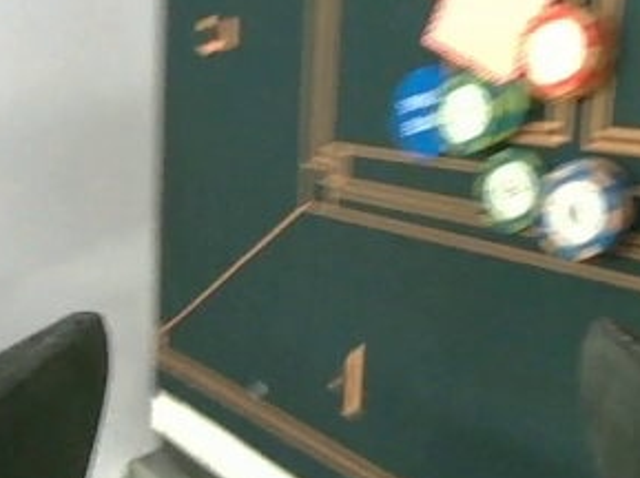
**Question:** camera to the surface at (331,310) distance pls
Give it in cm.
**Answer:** Depth: 55.2 cm.

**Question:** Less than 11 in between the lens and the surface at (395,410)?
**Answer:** no

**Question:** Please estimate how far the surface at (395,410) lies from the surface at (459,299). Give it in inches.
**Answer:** Straight line: 3.5 in.

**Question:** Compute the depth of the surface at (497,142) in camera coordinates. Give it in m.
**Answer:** Approximately 0.427 m.

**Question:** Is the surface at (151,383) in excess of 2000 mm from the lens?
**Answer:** no

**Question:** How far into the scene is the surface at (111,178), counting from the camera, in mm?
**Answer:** 750 mm, roughly.

